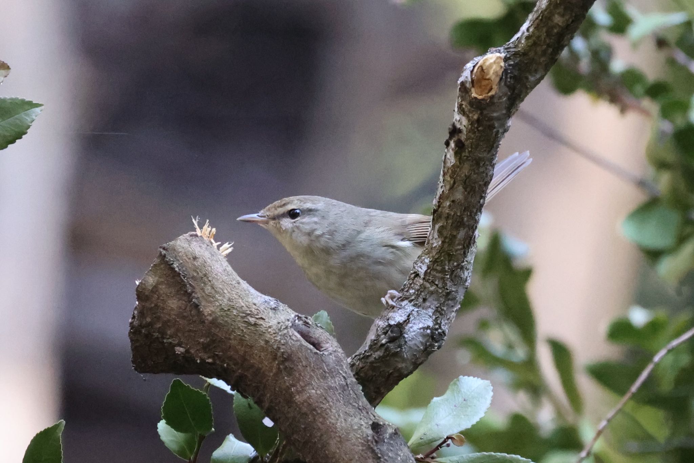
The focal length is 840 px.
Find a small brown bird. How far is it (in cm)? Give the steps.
Position in the image: (357, 243)
Edges: (293, 255), (528, 164)
Size in pixels = √((528 − 293)² + (255 − 164)²) = 252 px
Real size ≈ 12.6 cm
Depth = focal length × real size ÷ size in pixels = 840 × 12.6 ÷ 252 = 42.0 cm
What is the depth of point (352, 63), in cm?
58.8
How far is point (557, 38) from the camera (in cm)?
26.4
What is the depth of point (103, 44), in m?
0.407
